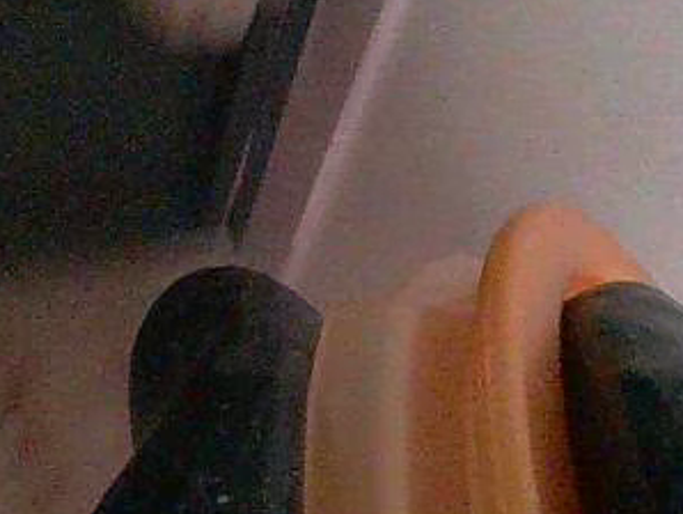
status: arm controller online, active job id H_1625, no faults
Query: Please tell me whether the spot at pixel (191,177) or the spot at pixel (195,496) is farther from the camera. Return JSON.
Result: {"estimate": "spot at pixel (191,177)"}
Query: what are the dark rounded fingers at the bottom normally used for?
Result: they're normally used for gripping and picking things up.
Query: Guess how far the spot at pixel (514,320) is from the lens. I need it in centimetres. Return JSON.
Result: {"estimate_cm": 7.7}
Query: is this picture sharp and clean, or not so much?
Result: not so much, it's blurry and grainy with fairly dim light.
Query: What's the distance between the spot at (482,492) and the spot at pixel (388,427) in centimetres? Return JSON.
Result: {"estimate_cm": 1.0}
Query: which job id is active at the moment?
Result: job id H_1625
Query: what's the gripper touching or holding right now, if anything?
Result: it looks like the dark fingers are around the rim of an orange, curved-edged object, but it's too blurry to be sure it's gripped.
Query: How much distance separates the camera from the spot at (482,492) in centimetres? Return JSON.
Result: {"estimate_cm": 6.5}
